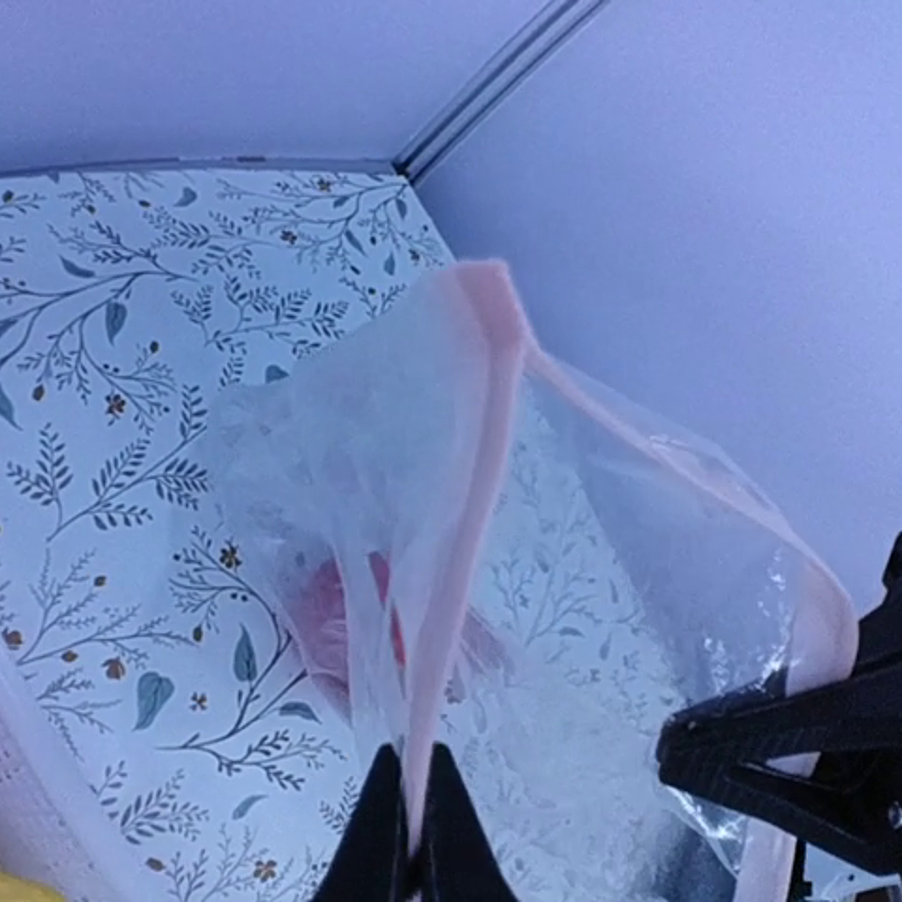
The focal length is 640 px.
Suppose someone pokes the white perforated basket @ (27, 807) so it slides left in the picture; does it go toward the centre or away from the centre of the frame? away from the centre
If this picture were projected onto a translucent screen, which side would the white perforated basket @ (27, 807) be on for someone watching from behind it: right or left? right
